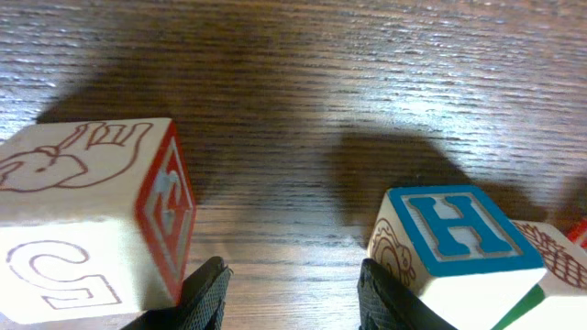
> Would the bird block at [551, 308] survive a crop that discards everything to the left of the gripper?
yes
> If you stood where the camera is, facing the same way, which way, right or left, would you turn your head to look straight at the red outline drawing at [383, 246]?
right
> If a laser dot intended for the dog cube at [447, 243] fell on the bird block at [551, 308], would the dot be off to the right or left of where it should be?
right
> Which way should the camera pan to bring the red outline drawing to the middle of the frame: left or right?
right
